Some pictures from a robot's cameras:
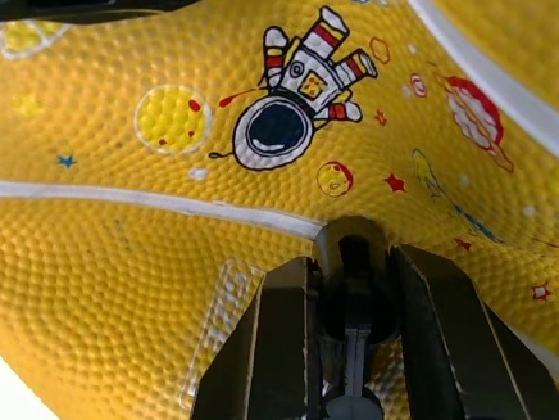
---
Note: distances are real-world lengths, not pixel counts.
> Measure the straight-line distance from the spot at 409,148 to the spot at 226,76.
Estimated: 0.035m.
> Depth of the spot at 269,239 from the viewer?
That's 0.105m.
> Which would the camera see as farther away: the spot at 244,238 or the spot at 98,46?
The spot at 244,238, I'd say.
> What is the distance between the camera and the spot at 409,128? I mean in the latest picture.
The spot at 409,128 sits about 0.087m away.
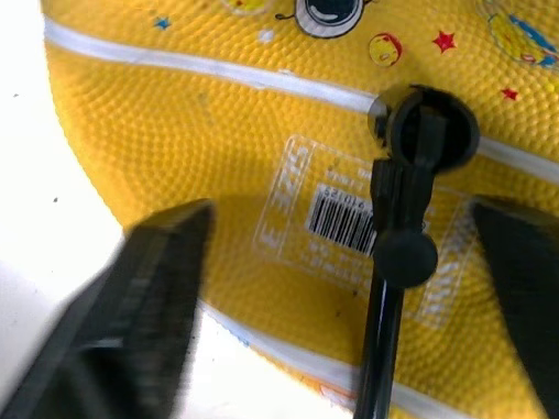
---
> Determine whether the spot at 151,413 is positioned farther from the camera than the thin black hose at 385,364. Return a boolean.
false
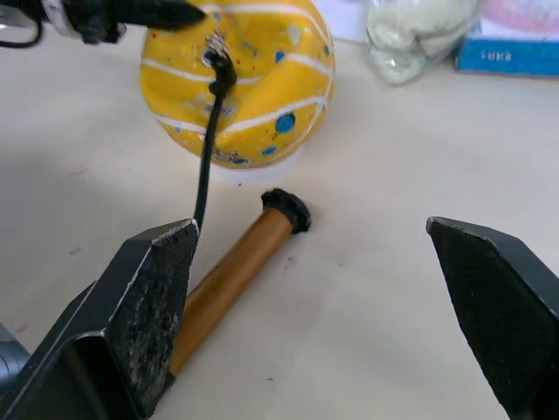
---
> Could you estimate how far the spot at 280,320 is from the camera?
Somewhere near 0.246m.
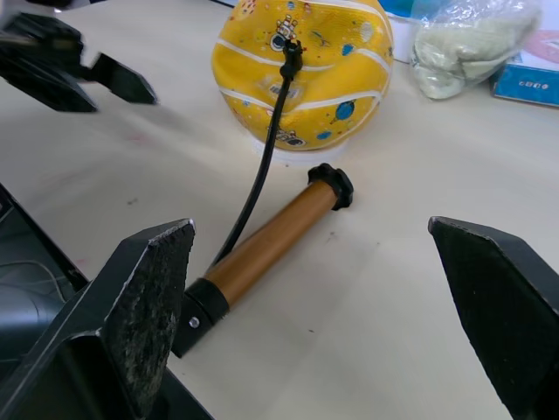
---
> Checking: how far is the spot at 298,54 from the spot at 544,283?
Roughly 0.294m.
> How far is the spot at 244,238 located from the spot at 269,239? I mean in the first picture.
It comes to 0.005m.
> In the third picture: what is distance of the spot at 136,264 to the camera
It's roughly 0.068m from the lens.
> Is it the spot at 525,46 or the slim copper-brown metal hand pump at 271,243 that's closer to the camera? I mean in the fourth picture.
The slim copper-brown metal hand pump at 271,243 is closer.
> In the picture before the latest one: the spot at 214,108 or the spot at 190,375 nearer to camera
The spot at 190,375 is closer to the camera.
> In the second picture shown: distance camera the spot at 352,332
About 0.106m from the camera.
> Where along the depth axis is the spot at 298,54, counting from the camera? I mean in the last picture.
Approximately 0.312m.
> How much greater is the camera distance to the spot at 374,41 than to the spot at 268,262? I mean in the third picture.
About 0.155m further away.
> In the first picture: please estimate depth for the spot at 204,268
Roughly 0.101m from the viewpoint.
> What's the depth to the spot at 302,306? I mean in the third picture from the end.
0.108m.
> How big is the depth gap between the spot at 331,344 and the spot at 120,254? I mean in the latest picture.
0.158m more distance.
